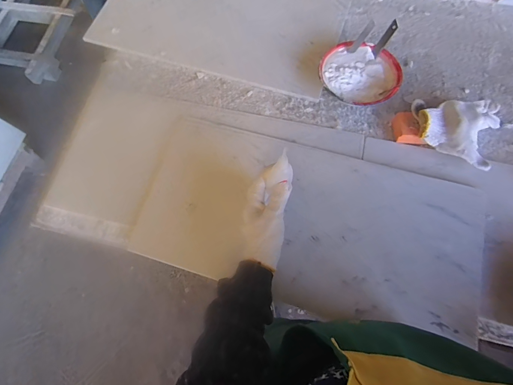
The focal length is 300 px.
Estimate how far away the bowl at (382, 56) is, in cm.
65.8
